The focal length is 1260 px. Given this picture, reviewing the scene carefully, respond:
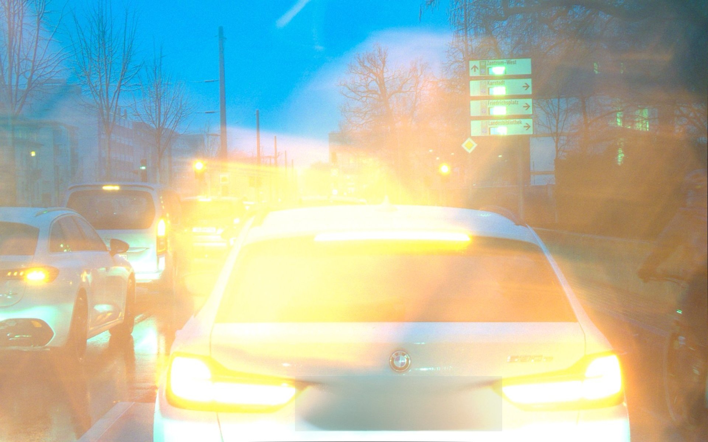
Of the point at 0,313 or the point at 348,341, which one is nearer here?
the point at 348,341

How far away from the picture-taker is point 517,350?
423 centimetres

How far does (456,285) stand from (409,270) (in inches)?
6.7

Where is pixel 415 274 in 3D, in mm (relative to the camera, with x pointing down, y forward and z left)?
(195, 4251, -214)

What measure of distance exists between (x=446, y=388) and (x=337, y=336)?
1.32 feet

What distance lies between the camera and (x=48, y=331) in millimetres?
10529

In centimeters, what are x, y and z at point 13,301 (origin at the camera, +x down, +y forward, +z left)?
(70, 1048, 281)

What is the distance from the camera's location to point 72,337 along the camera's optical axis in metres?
10.8

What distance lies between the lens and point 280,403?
425 centimetres

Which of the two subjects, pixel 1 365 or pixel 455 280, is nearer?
pixel 455 280

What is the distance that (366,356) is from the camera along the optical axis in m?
4.25

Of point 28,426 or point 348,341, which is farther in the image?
point 28,426

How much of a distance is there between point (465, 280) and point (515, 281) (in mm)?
170

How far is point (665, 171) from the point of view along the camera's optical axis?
2344 cm

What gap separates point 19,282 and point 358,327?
22.5 feet

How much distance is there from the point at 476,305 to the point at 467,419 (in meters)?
0.38

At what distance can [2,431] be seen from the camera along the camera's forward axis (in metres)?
10.4

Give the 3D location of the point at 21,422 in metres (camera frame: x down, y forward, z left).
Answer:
(1.70, 10.45, 2.73)

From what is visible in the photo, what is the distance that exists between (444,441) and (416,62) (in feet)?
106

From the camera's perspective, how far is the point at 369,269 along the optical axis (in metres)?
4.29

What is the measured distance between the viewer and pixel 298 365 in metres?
4.23

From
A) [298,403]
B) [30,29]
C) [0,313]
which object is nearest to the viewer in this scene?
[298,403]

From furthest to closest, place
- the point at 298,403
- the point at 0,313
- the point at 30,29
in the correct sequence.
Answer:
the point at 30,29
the point at 0,313
the point at 298,403
